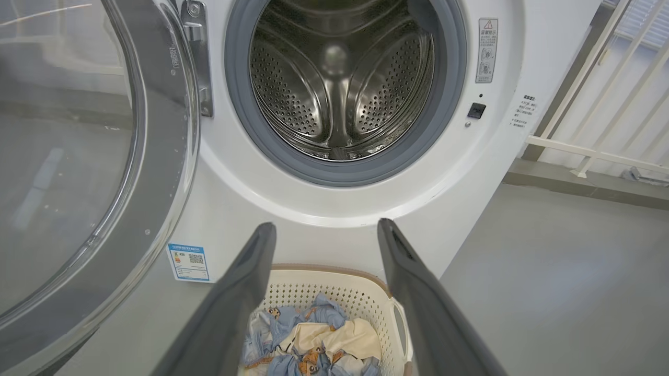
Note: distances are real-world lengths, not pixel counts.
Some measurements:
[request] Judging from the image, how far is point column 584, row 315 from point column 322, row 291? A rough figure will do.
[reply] ~28 in
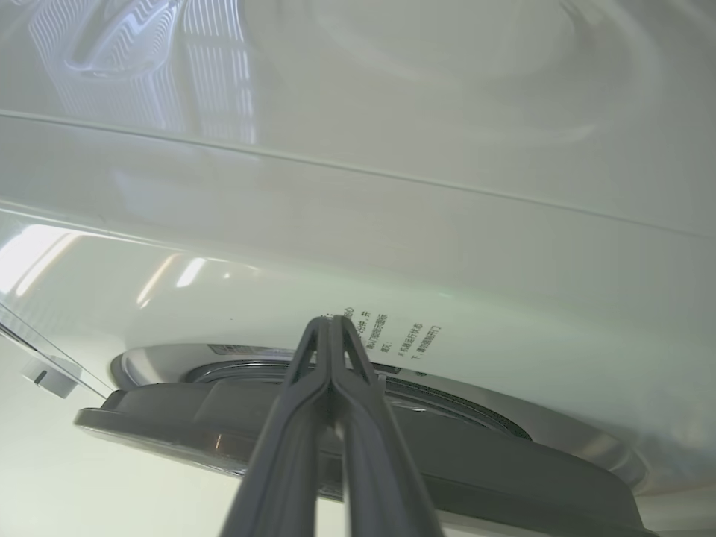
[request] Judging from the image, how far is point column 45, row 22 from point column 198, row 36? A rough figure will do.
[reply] ~4 in
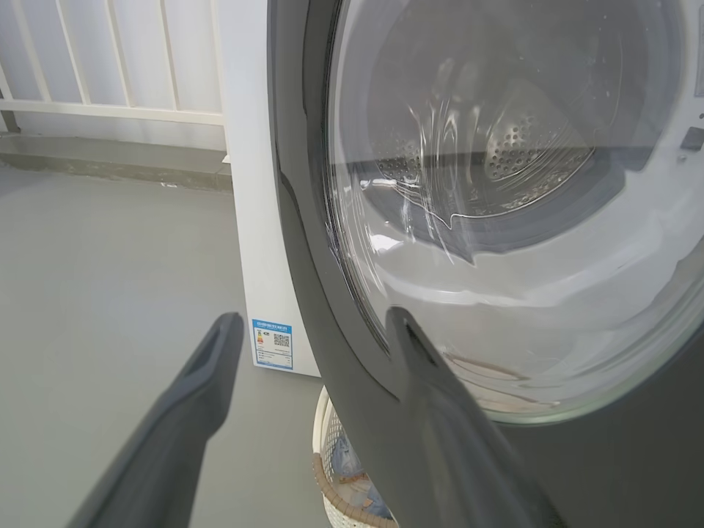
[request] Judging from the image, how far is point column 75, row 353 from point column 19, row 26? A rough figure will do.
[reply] ~42 in
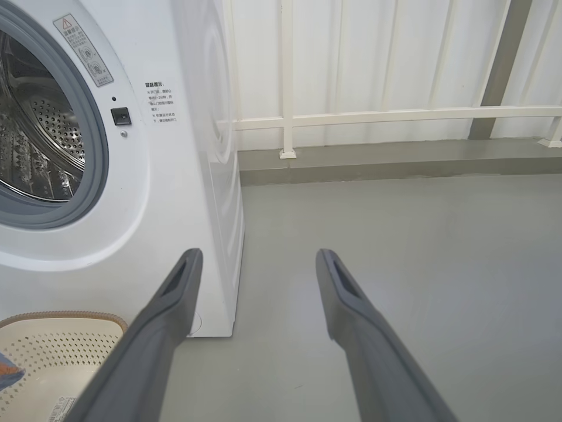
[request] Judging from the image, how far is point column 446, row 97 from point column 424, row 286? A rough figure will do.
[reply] ~33 in
